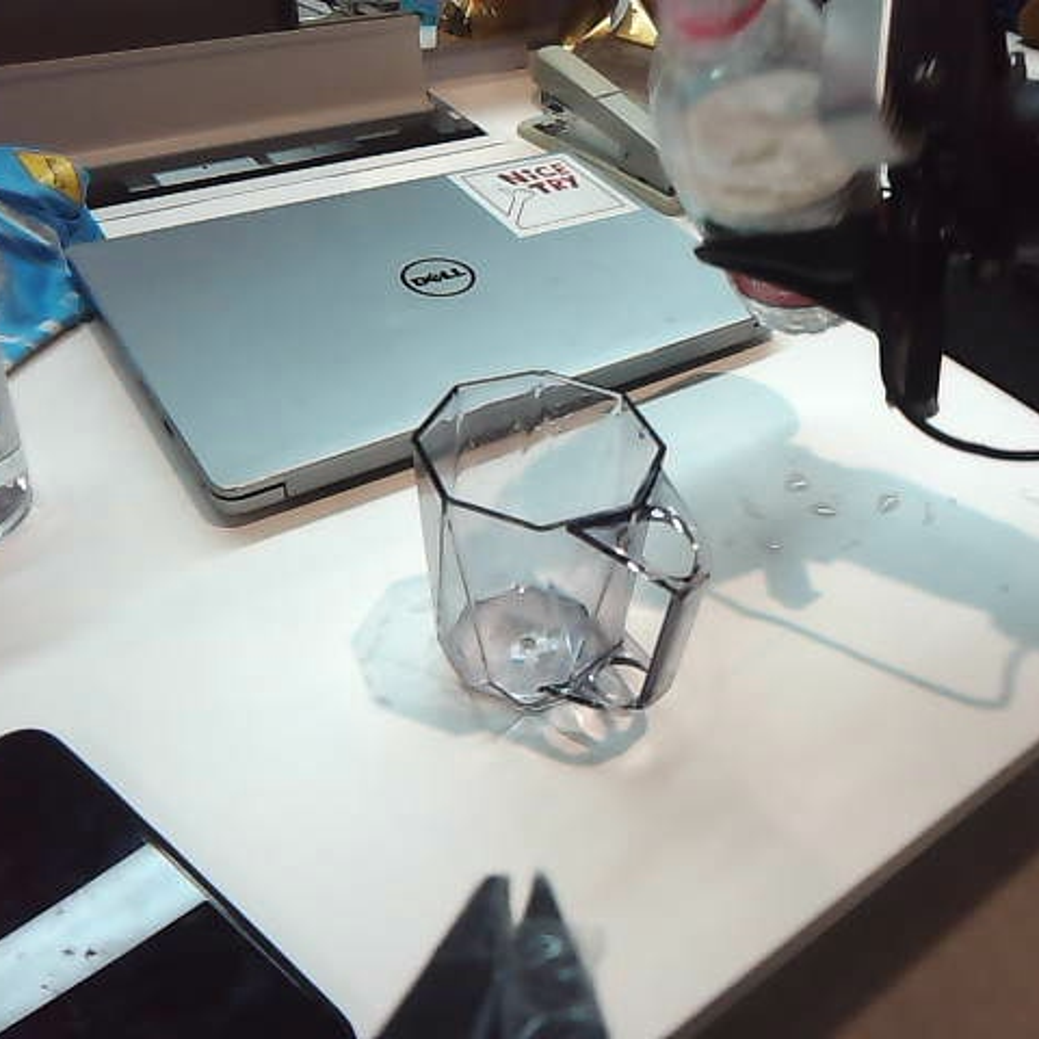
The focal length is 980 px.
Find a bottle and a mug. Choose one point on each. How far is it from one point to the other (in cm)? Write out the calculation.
Bottle: pixel (758, 117), depth ≈ 31.1 cm
Mug: pixel (548, 540), depth ≈ 29.3 cm
Offset across the image ≈ 14.8 cm
Depth offset = 31.1 − 29.3 = 1.8 cm
Straight-line distance = √(offset across the image² + depth offset²) = √(14.8² + 1.8²) = 14.9 cm
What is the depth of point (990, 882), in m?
1.200
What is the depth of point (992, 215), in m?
0.322
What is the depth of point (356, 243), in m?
0.558
